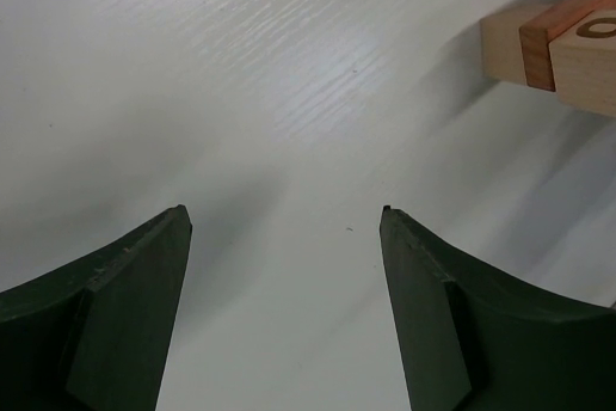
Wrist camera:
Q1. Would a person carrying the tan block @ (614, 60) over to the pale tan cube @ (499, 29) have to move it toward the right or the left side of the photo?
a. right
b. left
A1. b

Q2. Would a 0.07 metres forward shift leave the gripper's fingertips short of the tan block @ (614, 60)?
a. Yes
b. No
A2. b

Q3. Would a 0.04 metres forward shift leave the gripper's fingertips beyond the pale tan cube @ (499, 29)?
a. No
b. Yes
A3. a

